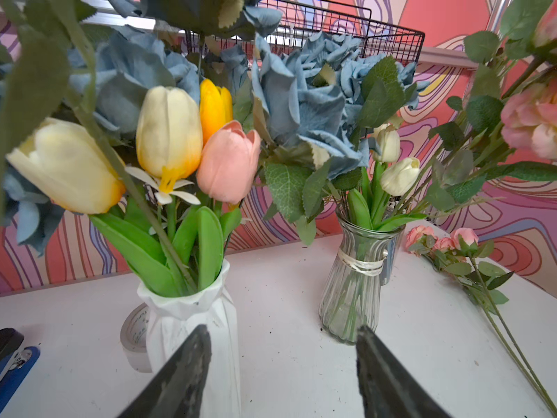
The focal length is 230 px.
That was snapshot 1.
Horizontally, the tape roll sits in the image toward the left.
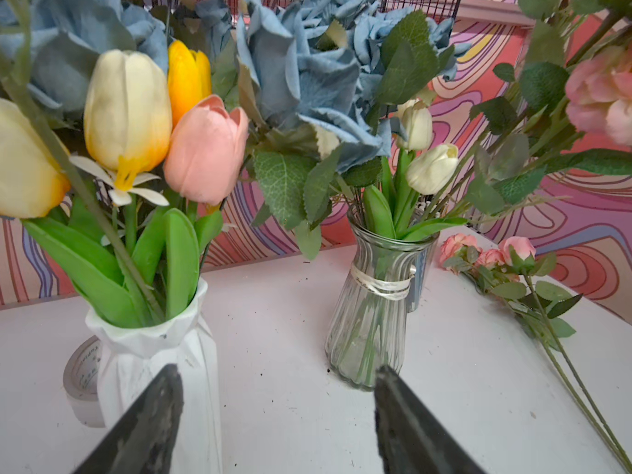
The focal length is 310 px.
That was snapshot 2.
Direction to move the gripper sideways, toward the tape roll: left.
